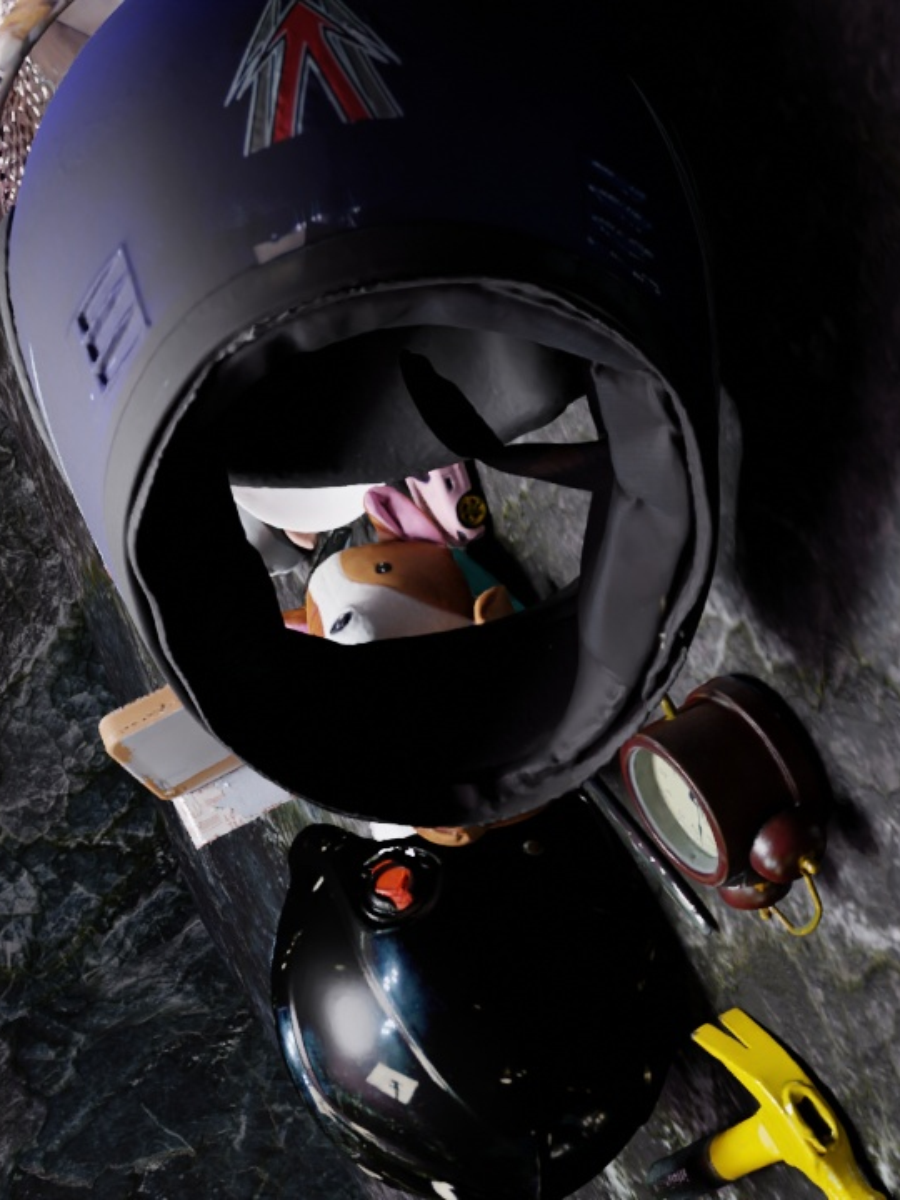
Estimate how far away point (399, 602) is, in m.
0.782
